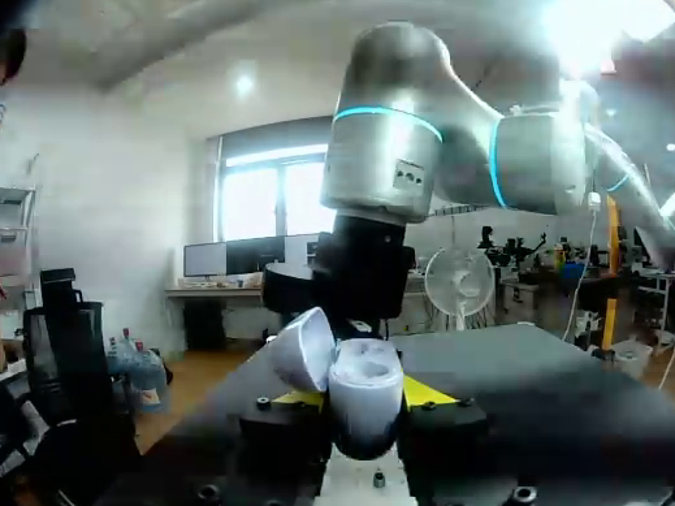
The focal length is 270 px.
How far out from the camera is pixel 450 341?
0.547 metres

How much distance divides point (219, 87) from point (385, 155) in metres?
2.643

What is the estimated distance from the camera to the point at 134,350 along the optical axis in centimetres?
139.4

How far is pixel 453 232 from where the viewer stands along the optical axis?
2648mm

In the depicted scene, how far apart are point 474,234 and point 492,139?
2.724 m

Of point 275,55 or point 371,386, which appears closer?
point 371,386

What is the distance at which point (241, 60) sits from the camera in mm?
1756

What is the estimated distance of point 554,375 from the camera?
0.974 ft

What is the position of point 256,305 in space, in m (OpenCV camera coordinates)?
(-0.869, 0.542, 2.807)

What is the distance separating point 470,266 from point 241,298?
242.0cm

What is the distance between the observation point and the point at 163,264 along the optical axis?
7.893ft

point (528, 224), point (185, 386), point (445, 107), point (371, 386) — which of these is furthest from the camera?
point (528, 224)

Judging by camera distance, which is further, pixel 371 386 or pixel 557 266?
pixel 557 266

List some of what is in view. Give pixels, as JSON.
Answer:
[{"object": "case", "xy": [363, 383]}]

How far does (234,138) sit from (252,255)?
5.090 ft

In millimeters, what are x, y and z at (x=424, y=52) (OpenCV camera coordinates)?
(67, -170, 176)

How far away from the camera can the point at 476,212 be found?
8.506 ft

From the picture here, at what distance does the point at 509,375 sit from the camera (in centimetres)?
33.9
